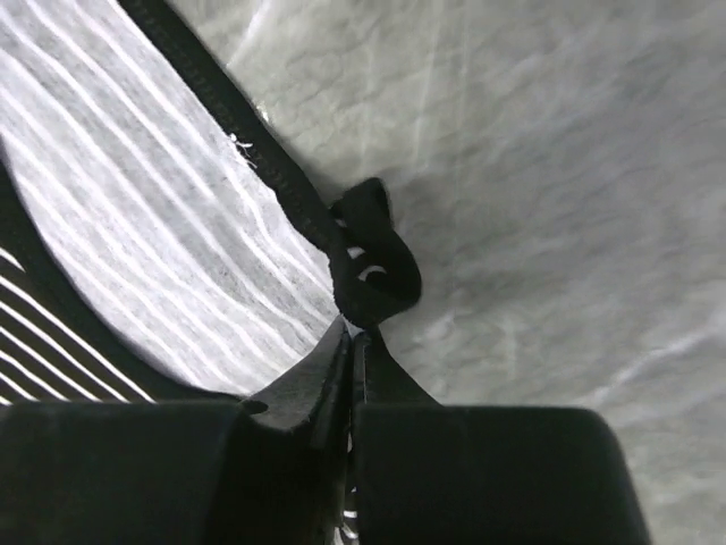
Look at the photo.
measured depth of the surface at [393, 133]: 14.2cm
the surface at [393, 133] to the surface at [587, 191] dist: 6.8cm
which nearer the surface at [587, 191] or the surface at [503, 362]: the surface at [587, 191]
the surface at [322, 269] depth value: 15.6cm
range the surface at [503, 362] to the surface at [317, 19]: 13.5cm
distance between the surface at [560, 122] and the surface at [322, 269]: 9.2cm
